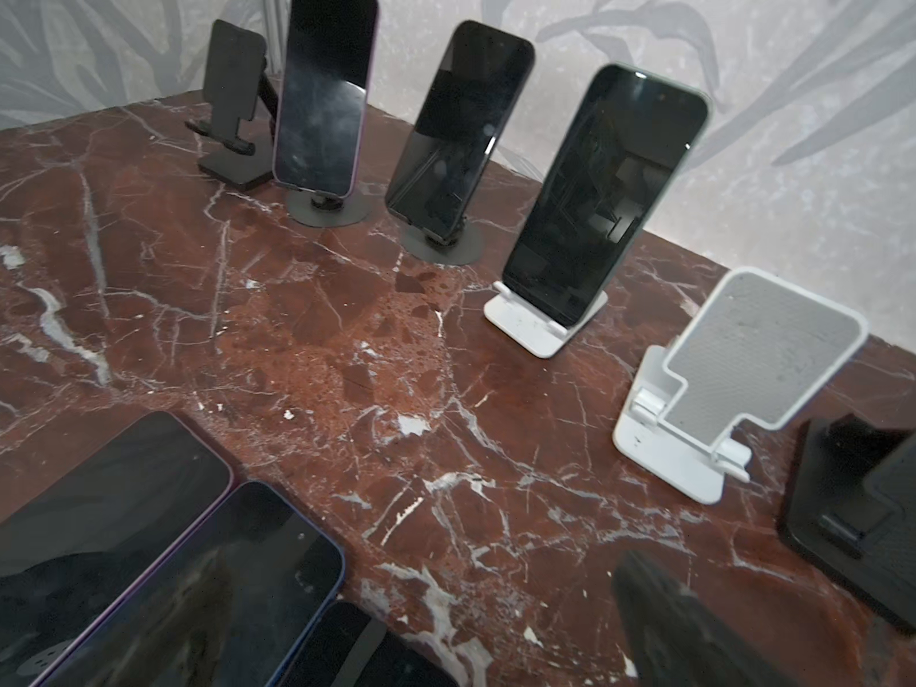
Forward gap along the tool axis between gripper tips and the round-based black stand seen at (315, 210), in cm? approx. 34.0 cm
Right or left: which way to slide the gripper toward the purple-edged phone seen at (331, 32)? left
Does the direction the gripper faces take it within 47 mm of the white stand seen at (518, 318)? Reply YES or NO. NO
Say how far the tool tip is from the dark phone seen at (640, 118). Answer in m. approx. 0.255 m
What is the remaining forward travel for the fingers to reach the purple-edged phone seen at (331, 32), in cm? approx. 31.8 cm
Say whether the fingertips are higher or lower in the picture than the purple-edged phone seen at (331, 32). lower
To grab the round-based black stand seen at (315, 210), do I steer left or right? left
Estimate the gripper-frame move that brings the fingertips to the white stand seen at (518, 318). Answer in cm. right 7.7 cm / down 3.3 cm / forward 22.8 cm
